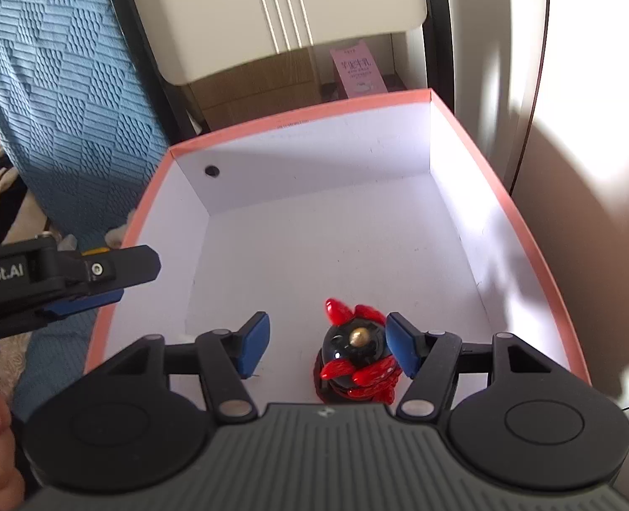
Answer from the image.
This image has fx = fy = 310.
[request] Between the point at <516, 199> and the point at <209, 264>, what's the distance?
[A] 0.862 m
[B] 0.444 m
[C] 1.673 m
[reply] B
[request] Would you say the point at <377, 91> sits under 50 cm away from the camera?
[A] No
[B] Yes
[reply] A
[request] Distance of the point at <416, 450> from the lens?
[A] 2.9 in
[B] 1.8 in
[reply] B
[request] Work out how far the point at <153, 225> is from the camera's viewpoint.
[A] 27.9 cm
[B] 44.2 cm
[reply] A
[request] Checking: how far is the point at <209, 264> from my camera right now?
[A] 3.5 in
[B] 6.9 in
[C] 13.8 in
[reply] C
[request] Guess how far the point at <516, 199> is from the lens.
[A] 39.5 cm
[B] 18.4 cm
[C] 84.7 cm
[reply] A
